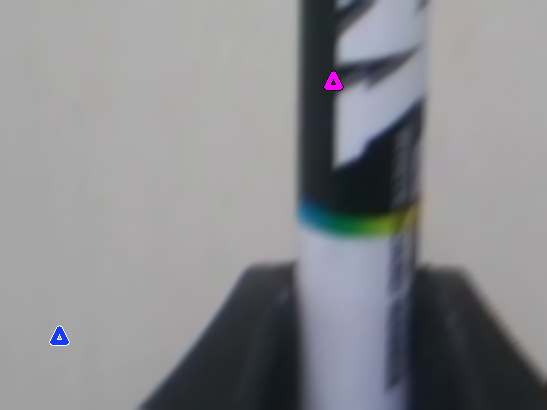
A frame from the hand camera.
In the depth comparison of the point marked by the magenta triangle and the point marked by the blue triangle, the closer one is the point marked by the magenta triangle.
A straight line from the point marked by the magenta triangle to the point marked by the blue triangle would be 26.1 cm long.
